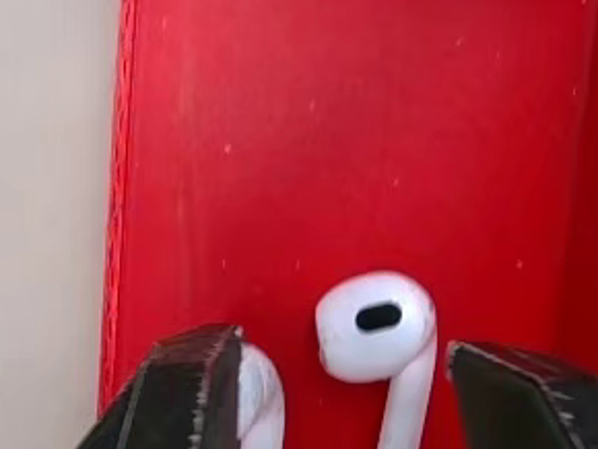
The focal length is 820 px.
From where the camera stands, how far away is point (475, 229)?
14.5 centimetres

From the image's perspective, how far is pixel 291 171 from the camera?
0.141 meters

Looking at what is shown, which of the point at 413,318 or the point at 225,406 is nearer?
the point at 225,406

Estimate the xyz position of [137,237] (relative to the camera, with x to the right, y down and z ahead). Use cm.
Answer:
(-2.7, 0.2, 13.7)

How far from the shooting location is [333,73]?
14.2cm

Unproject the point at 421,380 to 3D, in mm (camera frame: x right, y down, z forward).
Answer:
(21, 27, 139)

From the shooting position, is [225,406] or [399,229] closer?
[225,406]

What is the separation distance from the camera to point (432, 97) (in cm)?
14.4

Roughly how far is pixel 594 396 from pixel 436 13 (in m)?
0.086

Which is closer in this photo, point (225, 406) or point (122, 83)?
point (225, 406)

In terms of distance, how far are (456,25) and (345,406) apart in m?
0.069

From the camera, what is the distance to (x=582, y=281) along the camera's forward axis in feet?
0.468

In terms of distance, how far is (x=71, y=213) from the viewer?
132 mm

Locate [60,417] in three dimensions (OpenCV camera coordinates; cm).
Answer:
(-4.0, 3.2, 13.2)

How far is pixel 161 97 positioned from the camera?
0.138 m

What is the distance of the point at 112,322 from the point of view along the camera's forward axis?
0.133 meters

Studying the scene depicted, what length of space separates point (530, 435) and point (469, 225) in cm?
7.3

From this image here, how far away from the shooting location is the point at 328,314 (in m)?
0.137

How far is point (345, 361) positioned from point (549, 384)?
0.061 meters

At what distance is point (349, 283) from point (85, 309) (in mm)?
44
